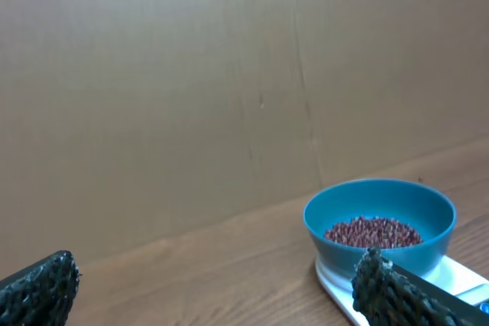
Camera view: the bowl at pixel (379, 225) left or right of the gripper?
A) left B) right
B
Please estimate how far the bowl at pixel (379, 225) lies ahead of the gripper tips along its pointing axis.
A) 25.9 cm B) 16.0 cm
A
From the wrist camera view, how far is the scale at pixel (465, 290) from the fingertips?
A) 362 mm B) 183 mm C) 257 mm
A
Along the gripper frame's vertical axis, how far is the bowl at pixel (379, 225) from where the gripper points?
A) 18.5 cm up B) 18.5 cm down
B
